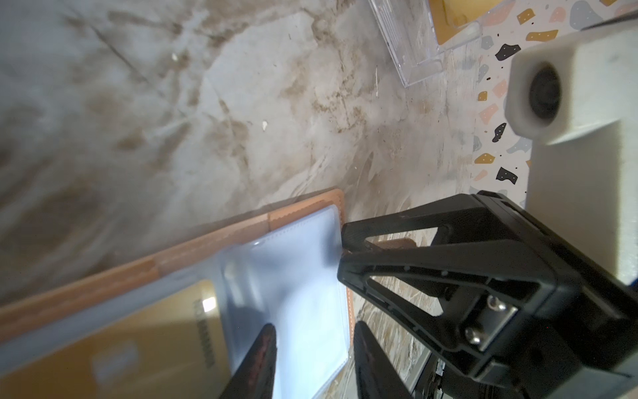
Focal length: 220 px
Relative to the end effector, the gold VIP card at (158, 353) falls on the left.
